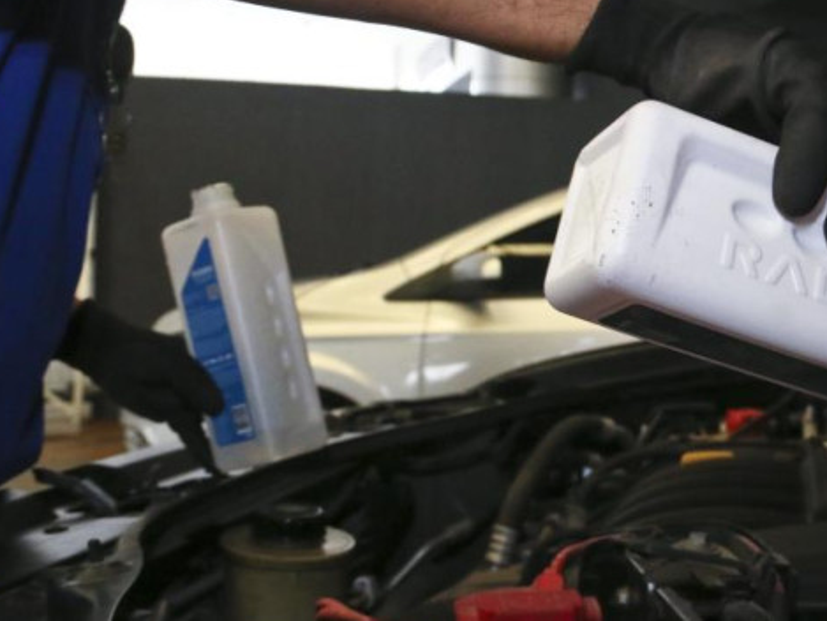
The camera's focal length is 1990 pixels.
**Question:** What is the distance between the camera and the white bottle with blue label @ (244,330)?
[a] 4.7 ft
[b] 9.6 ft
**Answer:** a

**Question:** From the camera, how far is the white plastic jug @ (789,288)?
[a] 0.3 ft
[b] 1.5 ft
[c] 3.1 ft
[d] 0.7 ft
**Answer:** c

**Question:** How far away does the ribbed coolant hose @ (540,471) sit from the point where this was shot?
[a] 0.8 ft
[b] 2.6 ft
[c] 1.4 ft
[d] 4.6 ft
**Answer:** d

